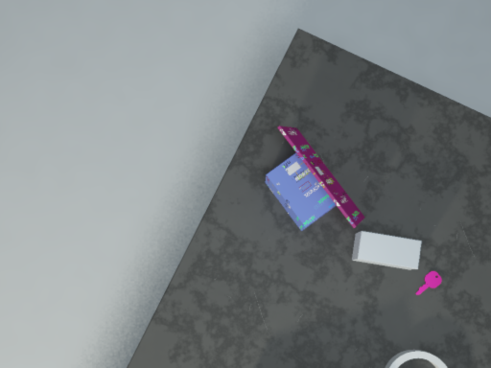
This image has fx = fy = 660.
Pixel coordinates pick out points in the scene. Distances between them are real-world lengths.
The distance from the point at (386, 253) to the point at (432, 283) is 10.0 centimetres.
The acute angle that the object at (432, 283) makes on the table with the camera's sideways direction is 39°.
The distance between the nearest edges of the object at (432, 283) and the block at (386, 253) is 2.5 centimetres.
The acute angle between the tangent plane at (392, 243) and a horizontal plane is 0°.
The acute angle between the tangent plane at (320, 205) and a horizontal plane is 0°.
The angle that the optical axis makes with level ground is 82°.
